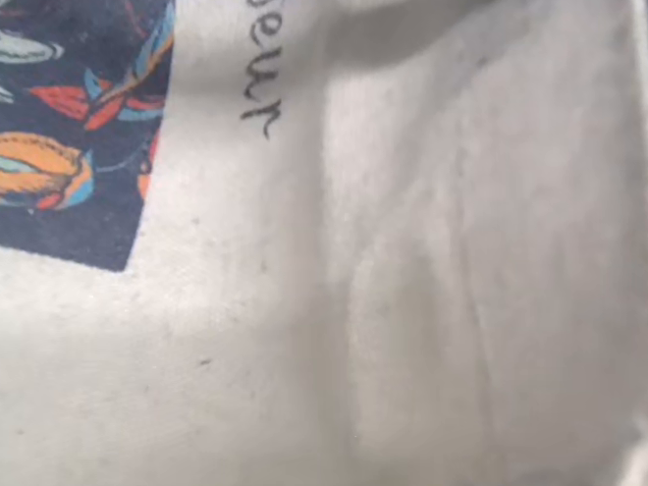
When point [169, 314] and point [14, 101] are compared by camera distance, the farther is point [14, 101].
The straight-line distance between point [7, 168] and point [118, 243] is 1 inch.
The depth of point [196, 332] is 4 inches.
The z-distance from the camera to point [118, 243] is 4 inches.
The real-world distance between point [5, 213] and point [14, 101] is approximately 1 inch.
